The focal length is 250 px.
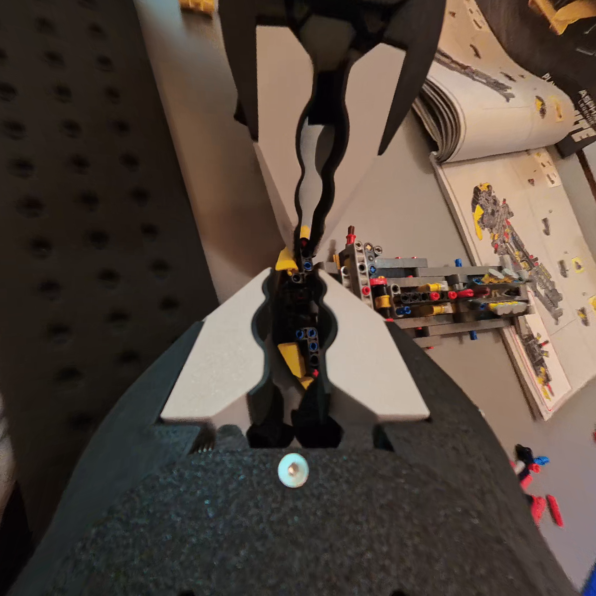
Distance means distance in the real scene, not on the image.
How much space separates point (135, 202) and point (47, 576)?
0.15m

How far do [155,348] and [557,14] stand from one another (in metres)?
0.51

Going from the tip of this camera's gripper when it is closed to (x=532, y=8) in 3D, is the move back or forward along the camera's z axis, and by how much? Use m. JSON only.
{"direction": "forward", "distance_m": 0.135}

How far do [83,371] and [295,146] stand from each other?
14.7 centimetres

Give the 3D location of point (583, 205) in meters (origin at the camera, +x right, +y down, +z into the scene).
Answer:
(0.365, -0.119, 0.320)

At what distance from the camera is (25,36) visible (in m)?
0.14

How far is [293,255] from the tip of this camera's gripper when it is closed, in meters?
0.01

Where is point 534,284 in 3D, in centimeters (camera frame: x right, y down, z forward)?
(24.5, -1.4, 26.0)

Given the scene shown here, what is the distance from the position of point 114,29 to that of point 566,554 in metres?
0.52

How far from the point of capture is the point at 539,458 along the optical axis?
0.720ft

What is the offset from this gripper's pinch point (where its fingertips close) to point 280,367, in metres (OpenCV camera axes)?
(-0.011, 0.062, 0.015)

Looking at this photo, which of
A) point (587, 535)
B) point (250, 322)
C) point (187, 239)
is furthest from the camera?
point (587, 535)

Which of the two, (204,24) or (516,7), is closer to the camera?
(204,24)

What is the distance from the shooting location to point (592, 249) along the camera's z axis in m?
0.31

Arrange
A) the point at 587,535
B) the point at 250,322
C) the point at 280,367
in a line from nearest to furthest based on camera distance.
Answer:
1. the point at 250,322
2. the point at 280,367
3. the point at 587,535

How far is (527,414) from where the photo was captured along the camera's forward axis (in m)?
0.23

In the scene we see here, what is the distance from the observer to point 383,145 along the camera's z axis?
12.7cm

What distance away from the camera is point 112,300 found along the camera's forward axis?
126 mm

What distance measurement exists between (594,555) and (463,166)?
379mm

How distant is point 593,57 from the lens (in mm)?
270

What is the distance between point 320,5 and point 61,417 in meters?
0.21

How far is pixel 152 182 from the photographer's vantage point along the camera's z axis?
0.473ft

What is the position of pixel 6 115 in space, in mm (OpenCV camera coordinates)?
(-147, -92, 126)

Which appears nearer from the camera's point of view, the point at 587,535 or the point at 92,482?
the point at 92,482

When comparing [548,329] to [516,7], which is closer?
[548,329]

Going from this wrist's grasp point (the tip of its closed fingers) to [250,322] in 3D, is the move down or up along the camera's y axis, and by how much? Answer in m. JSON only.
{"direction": "down", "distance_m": 0.024}

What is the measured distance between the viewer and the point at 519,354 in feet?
0.77
